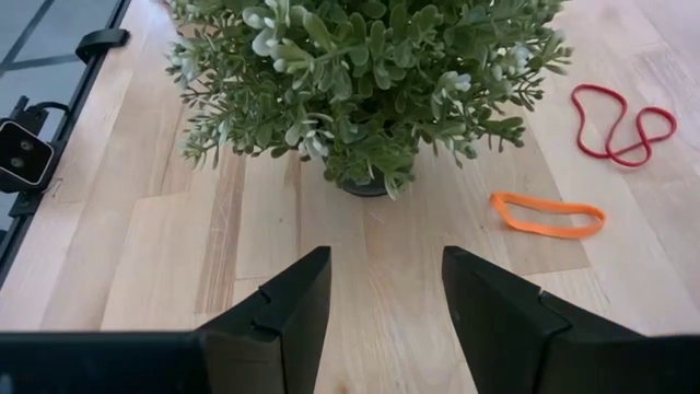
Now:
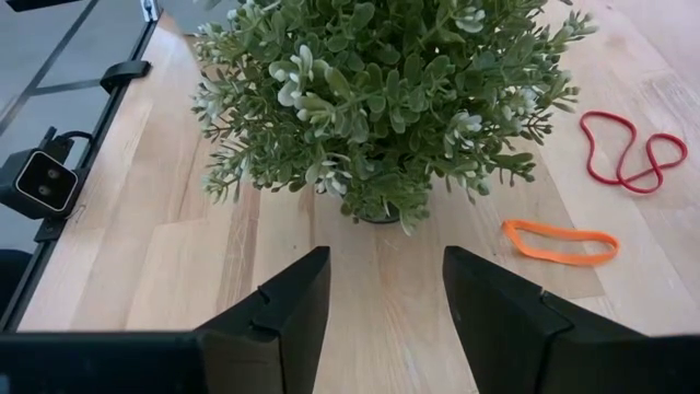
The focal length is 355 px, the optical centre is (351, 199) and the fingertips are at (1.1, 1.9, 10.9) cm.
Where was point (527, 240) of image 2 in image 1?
[515, 213]
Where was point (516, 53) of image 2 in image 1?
[509, 2]
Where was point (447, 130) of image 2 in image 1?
[435, 91]
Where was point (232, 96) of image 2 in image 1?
[208, 54]
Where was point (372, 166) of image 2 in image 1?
[356, 128]
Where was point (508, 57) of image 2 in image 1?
[499, 8]
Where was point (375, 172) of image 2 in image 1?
[360, 135]
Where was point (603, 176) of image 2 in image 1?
[592, 150]
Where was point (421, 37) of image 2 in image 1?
out of view
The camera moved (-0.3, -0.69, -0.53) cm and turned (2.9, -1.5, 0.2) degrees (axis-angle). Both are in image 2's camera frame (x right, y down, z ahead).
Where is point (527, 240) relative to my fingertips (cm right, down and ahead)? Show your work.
In image 1: (515, 213)
Lens distortion: small
Without the rotation = (515, 213) rotated by (-2.9, 1.5, -0.2) degrees = (527, 231)
Shift in y = 231 − 240 = -9 px, too small to triangulate
Depth ≈ 24.6 cm
Right of the camera = (x − centre x) × depth / focal length = (527 − 351) × 24.6 / 355 = 12.2 cm
Down from the camera = (y − centre y) × depth / focal length = (240 − 199) × 24.6 / 355 = 2.8 cm
Offset = (right, down, depth) − fingertips = (12.2, 2.8, 24.6) − (1.1, 1.9, 10.9) = (11.1, 0.9, 13.7) cm
If I closed now, would that point be between the fingertips? no
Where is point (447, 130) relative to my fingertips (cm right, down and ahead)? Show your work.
In image 1: (435, 91)
Lens distortion: small
Without the rotation = (435, 91) rotated by (-2.9, 1.5, -0.2) degrees = (443, 109)
Shift in y = 109 − 130 = -21 px
Pixels from centre = 109 − 199 = -90 px
Depth = (focal length × move down − pixels from centre × move ahead) / shift = (355 × (-0.69) − (-90) × (-0.53)) / (-21) = (-244.95 − 47.7) / (-21) = -292.65 / (-21) = 13.9 cm
Right of the camera = (x − centre x) × depth / focal length = (447 − 351) × 13.9 / 355 = 3.8 cm
Down from the camera = (y − centre y) × depth / focal length = (130 − 199) × 13.9 / 355 = -2.7 cm
Offset = (right, down, depth) − fingertips = (3.8, -2.7, 13.9) − (1.1, 1.9, 10.9) = (2.7, -4.6, 3.0) cm
If I closed now, would that point be between the fingertips? no
